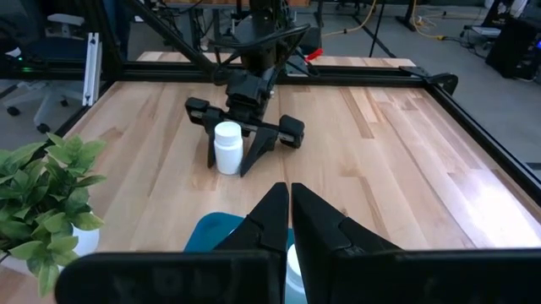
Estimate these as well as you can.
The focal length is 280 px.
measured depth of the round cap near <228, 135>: 37.0cm
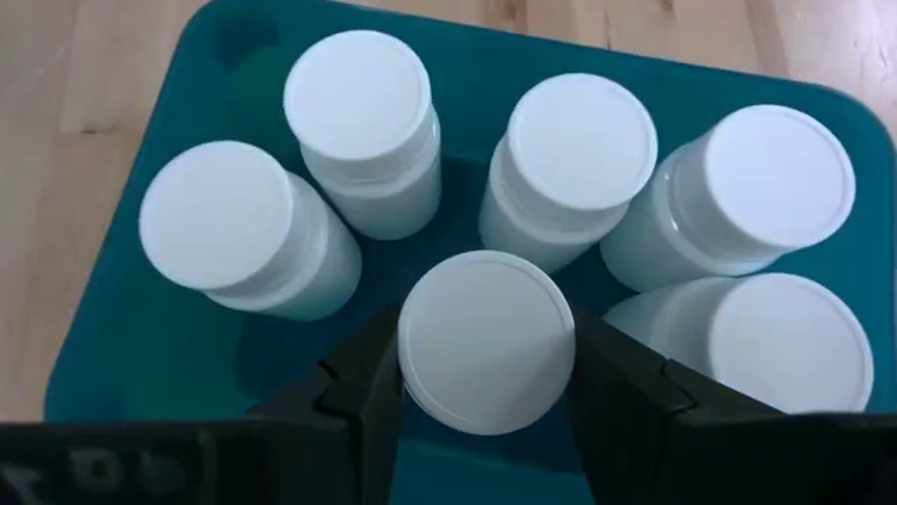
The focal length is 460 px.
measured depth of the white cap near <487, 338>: 8.9cm
